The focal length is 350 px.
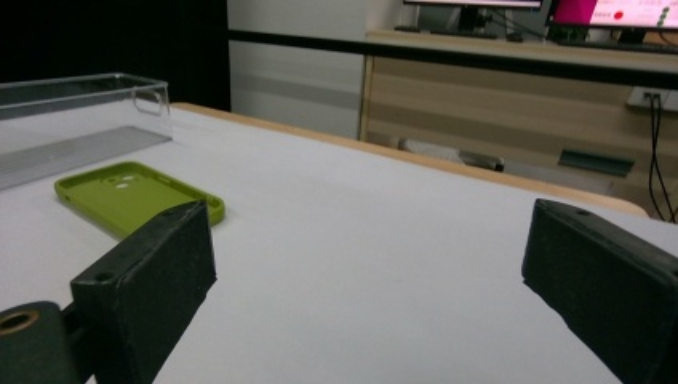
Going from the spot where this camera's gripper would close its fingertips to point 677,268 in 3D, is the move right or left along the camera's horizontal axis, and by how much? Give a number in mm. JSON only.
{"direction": "right", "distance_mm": 51}

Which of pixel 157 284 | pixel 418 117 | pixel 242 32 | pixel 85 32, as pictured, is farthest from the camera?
pixel 418 117

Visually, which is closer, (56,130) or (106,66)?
(56,130)

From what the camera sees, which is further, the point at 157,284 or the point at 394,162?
the point at 394,162

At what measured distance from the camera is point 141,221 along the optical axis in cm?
28.1

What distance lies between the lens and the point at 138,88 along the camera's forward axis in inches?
15.60

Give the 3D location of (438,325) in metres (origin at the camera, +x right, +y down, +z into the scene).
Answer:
(0.059, 0.078, 0.203)

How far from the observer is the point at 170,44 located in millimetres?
1399

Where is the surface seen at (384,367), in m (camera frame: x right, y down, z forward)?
(0.024, 0.089, 0.176)

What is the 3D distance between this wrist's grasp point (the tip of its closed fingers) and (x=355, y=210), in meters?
0.21

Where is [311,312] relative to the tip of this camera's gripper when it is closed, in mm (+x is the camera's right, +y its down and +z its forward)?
(-25, 65, 94)

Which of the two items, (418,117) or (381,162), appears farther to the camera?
(418,117)

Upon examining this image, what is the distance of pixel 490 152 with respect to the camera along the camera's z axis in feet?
4.57

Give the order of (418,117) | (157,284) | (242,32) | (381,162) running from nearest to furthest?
(157,284)
(381,162)
(242,32)
(418,117)

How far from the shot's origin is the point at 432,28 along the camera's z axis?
1.98m

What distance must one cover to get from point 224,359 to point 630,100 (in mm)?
1420

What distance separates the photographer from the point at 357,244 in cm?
27.4

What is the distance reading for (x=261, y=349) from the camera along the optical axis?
0.595 ft

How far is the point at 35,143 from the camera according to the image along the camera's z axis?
1.084 feet

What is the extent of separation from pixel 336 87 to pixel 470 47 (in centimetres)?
57.8

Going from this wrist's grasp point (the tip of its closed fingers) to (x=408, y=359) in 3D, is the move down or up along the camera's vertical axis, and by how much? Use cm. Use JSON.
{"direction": "down", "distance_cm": 8.1}

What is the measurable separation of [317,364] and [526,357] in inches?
4.43

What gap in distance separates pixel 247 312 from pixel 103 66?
1.35 meters

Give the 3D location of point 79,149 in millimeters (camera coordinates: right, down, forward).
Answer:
(-275, -45, 366)

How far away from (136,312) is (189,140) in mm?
447

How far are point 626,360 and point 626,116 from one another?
142.1cm

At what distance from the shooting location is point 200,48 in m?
1.51
